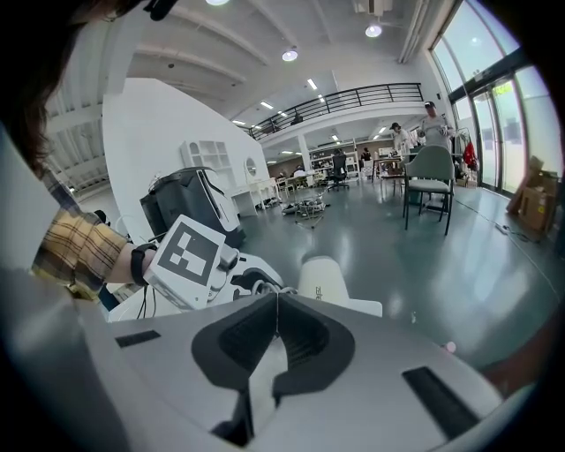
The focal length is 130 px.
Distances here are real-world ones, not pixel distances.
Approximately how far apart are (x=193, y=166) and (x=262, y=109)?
7115 mm

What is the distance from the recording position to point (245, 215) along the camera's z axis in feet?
10.453

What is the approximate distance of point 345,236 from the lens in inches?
50.57

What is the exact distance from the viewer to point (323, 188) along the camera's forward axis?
14.506 feet

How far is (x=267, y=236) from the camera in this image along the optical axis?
1756mm

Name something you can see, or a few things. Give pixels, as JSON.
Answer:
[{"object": "dryer", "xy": [322, 278]}]

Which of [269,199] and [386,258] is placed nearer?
[386,258]

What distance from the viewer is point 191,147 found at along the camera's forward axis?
1.977 meters

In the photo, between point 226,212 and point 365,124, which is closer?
point 226,212

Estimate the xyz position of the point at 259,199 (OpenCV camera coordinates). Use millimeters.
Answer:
(-585, -786, 3587)

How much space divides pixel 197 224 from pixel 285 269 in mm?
983

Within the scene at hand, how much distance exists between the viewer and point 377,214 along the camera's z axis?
1.575m

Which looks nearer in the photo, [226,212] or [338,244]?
[338,244]

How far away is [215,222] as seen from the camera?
132.4 centimetres

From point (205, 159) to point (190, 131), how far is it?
72.0cm

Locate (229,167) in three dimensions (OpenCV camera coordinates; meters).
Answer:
(-1.158, -1.366, 2.745)

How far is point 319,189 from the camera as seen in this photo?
4.485 meters

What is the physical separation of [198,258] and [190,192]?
1292mm
